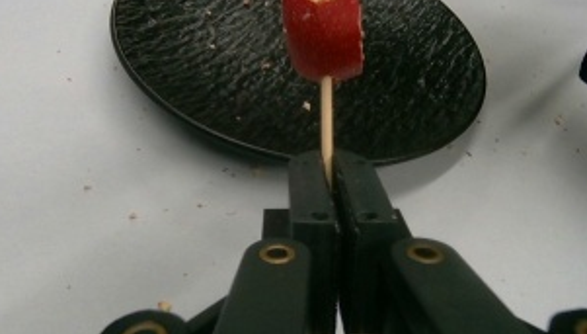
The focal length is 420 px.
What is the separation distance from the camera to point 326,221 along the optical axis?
79 mm

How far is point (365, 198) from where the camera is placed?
85 millimetres

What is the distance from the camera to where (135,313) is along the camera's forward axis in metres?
0.062

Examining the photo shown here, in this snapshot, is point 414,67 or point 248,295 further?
point 414,67

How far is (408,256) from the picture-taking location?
0.071m

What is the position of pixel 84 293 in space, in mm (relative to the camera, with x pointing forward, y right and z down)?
(148, -74, 45)

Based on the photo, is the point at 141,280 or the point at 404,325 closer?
the point at 404,325

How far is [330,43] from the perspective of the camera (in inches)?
3.77

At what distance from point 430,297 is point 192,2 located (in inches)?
9.18

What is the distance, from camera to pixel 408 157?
187mm

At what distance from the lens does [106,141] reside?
190 mm

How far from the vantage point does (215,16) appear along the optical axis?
24.7 cm

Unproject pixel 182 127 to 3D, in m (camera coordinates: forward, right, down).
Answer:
(0.203, -0.054, -0.019)

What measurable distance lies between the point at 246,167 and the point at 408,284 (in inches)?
5.41

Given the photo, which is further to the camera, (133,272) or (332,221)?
(133,272)

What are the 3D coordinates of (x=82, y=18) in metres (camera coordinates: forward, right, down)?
(0.241, -0.122, -0.086)

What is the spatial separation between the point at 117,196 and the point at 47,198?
0.027m

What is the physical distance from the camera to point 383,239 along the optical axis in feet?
0.253

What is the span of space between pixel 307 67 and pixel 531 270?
15.0 cm

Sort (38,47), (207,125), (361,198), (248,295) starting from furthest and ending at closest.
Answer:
(38,47) > (207,125) > (361,198) > (248,295)

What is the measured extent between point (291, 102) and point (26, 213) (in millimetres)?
125

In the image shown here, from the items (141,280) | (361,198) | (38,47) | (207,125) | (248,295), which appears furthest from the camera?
(38,47)

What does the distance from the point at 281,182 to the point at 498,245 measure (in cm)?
10.2
